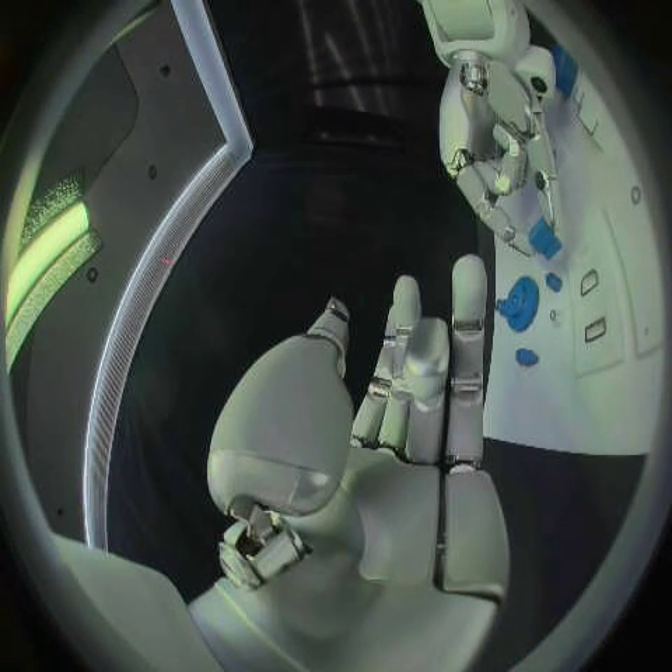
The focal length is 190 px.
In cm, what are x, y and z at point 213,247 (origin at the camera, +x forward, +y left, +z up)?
(98.3, 78.5, 44.9)

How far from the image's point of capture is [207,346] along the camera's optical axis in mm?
745

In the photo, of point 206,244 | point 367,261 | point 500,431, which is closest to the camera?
point 500,431

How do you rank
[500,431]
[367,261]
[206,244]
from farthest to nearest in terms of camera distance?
[206,244]
[367,261]
[500,431]

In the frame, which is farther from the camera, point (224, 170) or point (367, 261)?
point (224, 170)

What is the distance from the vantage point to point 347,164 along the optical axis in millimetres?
970

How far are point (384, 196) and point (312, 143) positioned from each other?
2.570 feet

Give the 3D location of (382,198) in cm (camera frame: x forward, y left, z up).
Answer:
(83.4, -22.1, 55.4)

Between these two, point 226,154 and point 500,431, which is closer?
point 500,431

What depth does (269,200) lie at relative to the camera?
39.38 inches

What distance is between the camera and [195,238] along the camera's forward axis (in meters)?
1.080

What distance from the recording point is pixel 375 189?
2.818ft

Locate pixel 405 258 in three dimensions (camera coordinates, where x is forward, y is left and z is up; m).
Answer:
(0.707, -0.268, 0.251)

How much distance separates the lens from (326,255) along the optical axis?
2.565 ft

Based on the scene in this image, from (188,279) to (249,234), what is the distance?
1.568ft

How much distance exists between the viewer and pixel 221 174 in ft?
3.838

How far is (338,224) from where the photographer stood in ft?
2.715

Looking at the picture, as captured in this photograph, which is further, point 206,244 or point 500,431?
point 206,244

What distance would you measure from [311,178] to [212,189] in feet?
2.935

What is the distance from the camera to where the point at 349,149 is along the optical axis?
1.023 meters

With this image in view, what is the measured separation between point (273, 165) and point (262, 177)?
11.6 cm

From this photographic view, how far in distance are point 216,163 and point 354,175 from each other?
3.869 ft

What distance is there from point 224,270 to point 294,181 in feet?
2.010
